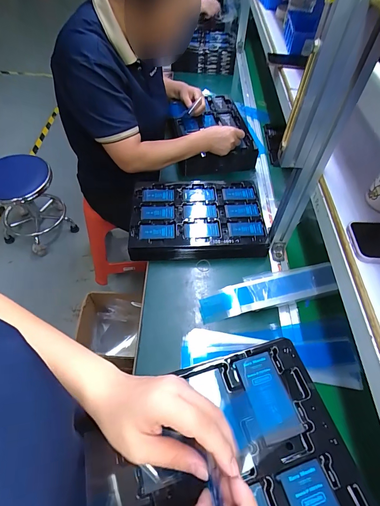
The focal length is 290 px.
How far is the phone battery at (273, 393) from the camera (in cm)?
31.6
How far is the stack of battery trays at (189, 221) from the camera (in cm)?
75.7
